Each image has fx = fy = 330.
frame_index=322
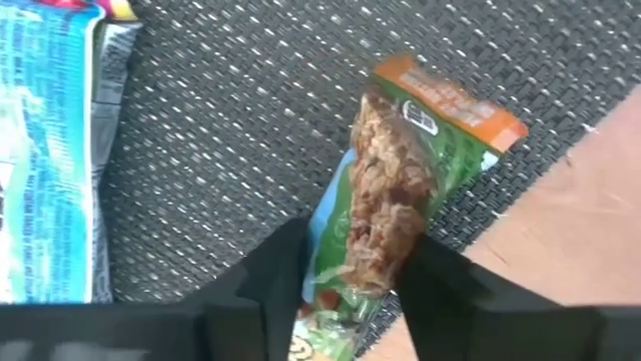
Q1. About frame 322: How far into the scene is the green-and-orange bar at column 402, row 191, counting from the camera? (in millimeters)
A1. Around 80 mm

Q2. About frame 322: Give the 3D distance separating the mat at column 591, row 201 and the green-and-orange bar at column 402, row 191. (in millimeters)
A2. Around 69 mm

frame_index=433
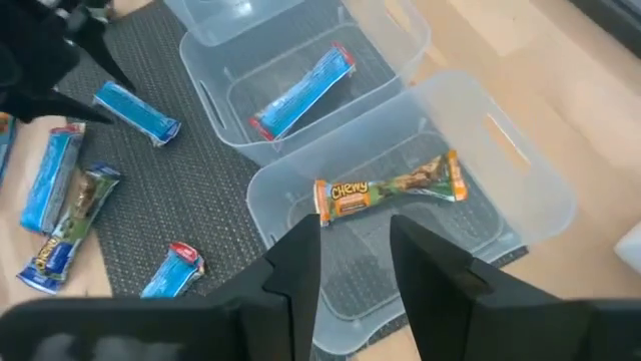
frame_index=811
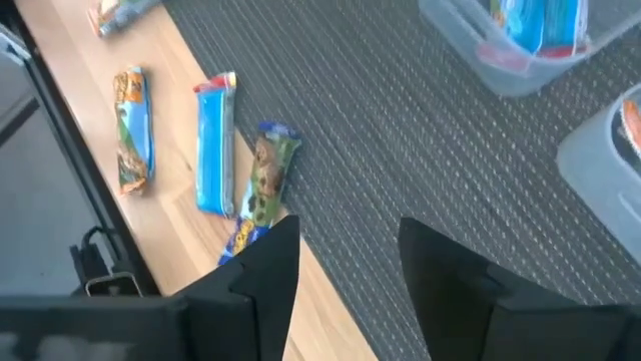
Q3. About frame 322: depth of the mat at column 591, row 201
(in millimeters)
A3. Around 102 mm

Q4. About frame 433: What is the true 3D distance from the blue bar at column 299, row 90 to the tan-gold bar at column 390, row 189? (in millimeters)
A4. Around 129 mm

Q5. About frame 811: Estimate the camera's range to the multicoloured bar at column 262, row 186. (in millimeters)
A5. Around 262 mm

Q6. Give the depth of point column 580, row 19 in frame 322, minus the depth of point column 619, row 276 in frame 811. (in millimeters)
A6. -116 mm

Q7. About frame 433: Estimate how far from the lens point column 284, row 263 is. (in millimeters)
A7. Around 74 mm

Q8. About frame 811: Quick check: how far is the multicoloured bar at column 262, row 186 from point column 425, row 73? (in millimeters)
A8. Around 154 mm

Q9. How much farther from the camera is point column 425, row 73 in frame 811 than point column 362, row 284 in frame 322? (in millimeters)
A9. 166 mm

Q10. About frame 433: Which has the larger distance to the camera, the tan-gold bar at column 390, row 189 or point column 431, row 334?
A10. The tan-gold bar at column 390, row 189

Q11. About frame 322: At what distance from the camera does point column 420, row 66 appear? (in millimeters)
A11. Around 96 mm

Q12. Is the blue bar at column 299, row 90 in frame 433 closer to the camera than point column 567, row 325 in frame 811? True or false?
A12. False

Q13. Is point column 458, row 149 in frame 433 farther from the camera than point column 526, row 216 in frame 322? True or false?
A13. True

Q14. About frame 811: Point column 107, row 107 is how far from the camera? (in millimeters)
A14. Around 344 mm

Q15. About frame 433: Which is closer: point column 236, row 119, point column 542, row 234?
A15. Point column 542, row 234

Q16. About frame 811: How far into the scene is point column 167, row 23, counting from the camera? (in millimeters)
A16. Around 328 mm

